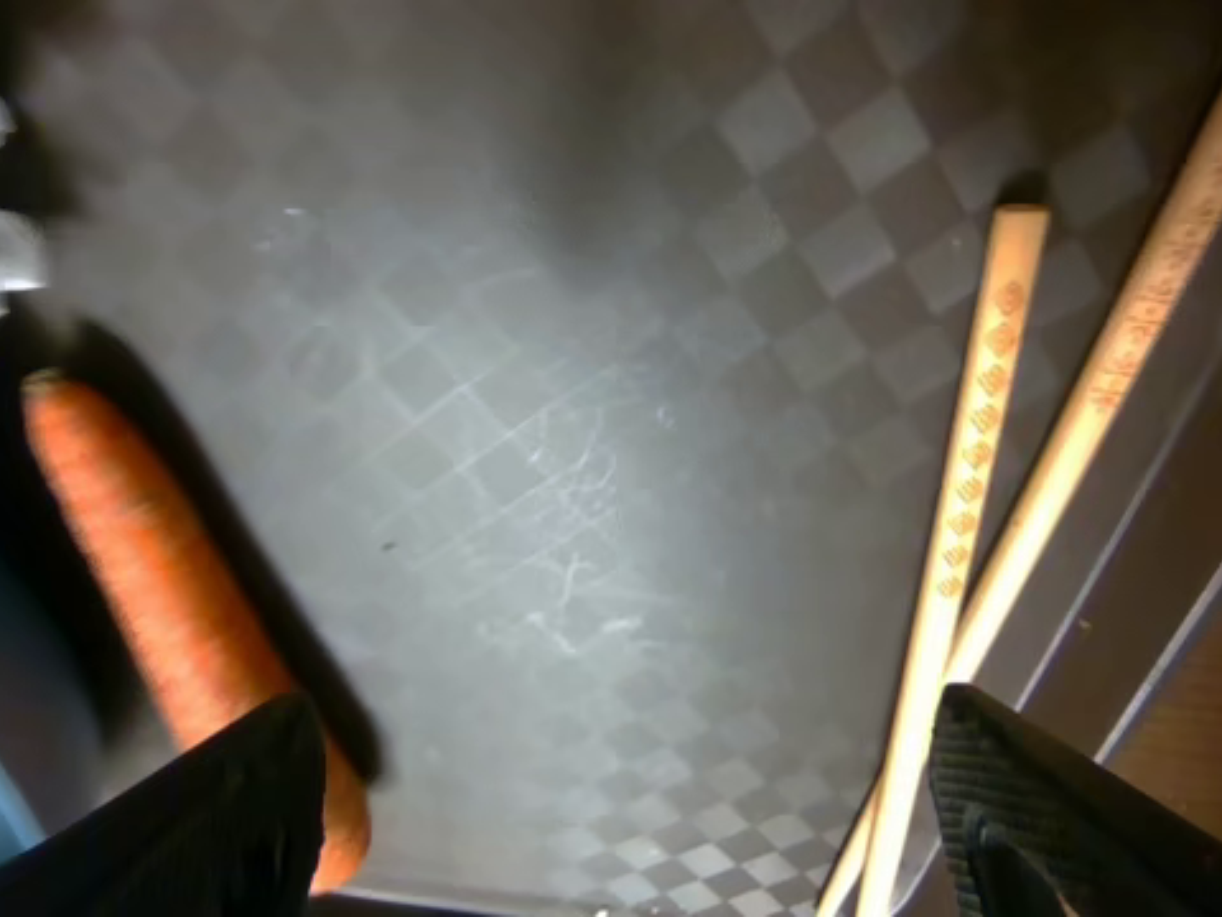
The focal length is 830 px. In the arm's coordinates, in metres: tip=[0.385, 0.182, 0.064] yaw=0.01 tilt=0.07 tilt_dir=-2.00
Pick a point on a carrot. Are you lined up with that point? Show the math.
Carrot: at (194, 635)
Going straight down, the gripper lands at: (622, 455)
Error right in the image ≈ -0.084 m
Error up in the image ≈ -0.034 m
Image right, in the arm's axes = (cos(yaw), sin(yaw)) = (cos(0.01), sin(0.01)) = (1.000, 0.010)
Image up, in the arm's axes = (-sin(yaw), cos(yaw)) = (-0.010, 1.000)
Move = error right · image right + error up · image up = -0.084 · (1.000, 0.010) + (-0.034) · (-0.010, 1.000) = (-0.084, -0.035) m
Target = tip + move = (0.385, 0.182) + (-0.084, -0.035) = (0.301, 0.147) m
Length of the move = √((-0.084)² + (-0.035)²) = 0.091 m
Lined up (within 0.02 m)? 0.091 ≥ 0.02, so no
